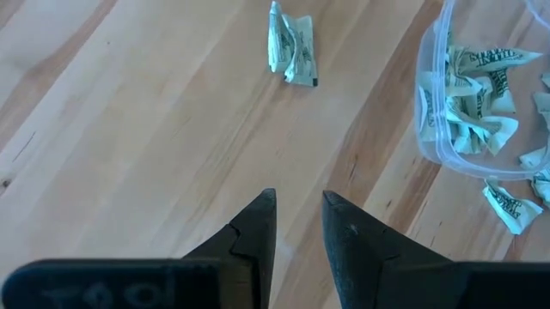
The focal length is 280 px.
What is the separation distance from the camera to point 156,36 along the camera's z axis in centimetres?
23.2

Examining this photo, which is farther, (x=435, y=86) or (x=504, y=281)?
(x=435, y=86)

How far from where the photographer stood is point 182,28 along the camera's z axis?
0.235m

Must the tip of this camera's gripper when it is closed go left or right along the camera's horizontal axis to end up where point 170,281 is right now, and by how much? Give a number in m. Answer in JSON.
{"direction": "left", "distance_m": 0.024}

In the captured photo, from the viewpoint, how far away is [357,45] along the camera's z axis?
0.814ft

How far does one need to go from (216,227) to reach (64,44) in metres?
0.194

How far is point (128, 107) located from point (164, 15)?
0.085 metres

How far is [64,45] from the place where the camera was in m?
0.225

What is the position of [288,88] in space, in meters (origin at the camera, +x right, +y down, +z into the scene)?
(0.010, -0.059, 0.239)

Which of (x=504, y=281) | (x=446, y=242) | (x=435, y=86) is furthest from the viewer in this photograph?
(x=446, y=242)

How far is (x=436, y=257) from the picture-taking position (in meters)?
0.061

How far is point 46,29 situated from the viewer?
0.224 meters

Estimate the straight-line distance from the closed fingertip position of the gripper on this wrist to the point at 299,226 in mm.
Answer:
126

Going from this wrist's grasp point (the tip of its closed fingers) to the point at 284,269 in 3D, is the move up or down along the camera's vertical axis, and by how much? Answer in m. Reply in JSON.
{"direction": "down", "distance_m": 0.072}

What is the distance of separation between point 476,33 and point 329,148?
181mm

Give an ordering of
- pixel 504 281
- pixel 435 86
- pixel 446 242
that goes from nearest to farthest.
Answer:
pixel 504 281, pixel 435 86, pixel 446 242

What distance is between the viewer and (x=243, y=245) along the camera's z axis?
0.211ft

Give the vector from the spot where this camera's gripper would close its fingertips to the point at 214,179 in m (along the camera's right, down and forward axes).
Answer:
(-0.061, -0.001, 0.117)

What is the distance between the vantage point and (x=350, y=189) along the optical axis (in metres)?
0.236

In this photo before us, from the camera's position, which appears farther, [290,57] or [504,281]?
[290,57]

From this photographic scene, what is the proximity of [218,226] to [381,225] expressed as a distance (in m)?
0.169

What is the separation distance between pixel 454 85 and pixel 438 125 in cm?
4.7

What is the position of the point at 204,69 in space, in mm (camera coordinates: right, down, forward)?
(-61, -74, 234)

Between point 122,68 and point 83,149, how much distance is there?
0.073m

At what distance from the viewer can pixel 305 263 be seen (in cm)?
22.7

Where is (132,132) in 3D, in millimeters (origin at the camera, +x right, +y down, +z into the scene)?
(-116, -20, 224)

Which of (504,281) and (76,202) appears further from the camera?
(76,202)
